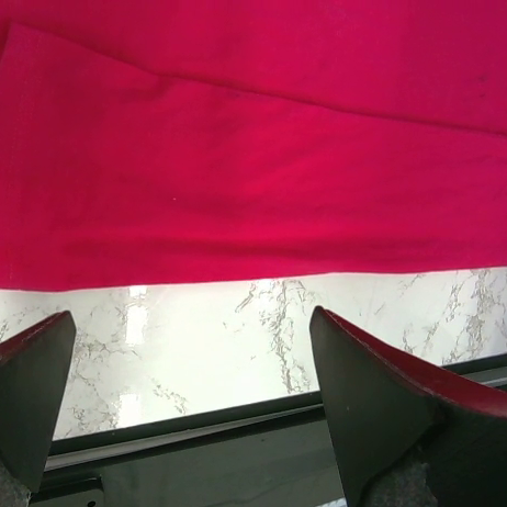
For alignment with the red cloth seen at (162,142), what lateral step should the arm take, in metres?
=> 0.017 metres to the left
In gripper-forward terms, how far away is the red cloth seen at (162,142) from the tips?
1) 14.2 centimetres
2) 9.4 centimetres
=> 1
